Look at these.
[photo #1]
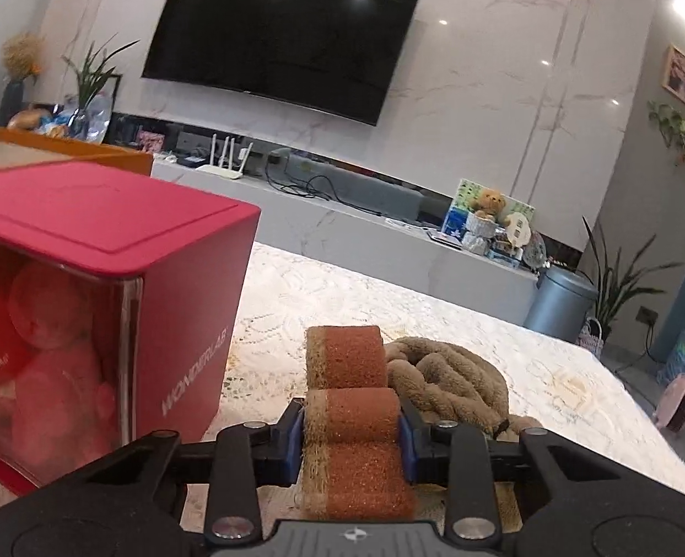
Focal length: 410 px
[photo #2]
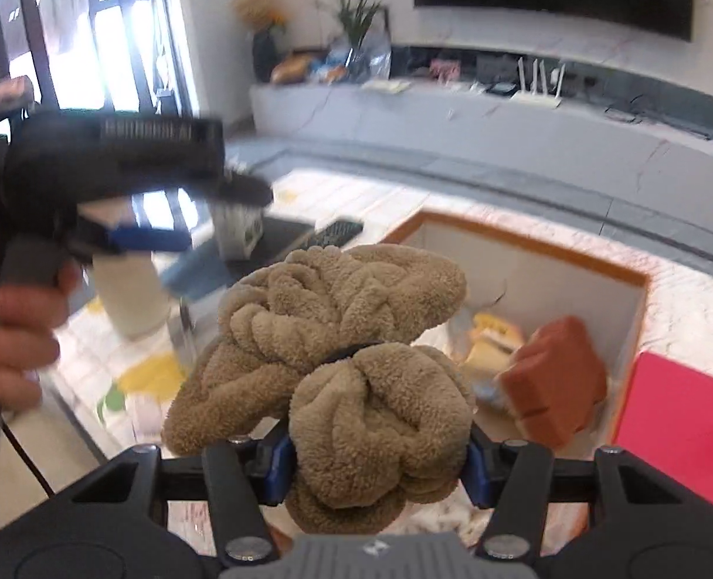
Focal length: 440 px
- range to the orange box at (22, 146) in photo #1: 0.28 meters
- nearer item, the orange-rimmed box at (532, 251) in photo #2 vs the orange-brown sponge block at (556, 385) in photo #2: the orange-brown sponge block
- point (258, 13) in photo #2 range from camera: 1.87 meters
